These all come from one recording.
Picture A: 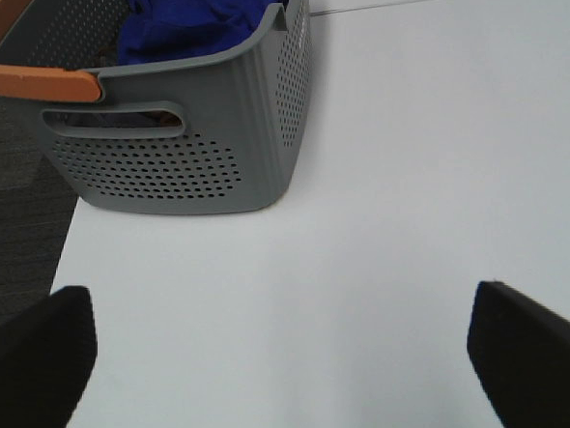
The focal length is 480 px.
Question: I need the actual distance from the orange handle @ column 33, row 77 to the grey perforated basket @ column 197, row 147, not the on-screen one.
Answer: Roughly 12.9 cm.

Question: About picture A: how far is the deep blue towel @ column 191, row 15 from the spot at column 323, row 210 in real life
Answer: Roughly 27.3 cm.

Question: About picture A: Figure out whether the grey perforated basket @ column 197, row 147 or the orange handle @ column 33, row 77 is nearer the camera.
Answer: The orange handle.

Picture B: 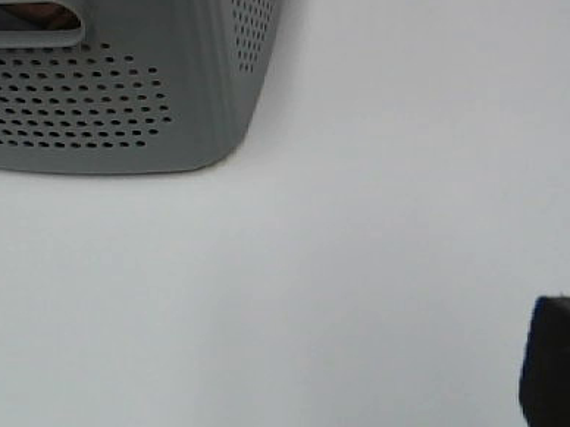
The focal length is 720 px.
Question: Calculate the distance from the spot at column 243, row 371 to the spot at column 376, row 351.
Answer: Roughly 7.1 cm.

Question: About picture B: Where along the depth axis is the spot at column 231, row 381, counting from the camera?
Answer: Roughly 38.4 cm.

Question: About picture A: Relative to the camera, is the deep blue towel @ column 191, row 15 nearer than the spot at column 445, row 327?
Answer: No.

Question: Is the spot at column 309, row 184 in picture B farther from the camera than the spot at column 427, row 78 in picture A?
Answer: No.

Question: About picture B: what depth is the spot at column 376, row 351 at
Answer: Roughly 38.9 cm.

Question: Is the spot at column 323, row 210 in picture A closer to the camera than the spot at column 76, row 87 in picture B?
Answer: No.

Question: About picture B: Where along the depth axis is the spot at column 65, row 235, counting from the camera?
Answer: Roughly 44.5 cm.

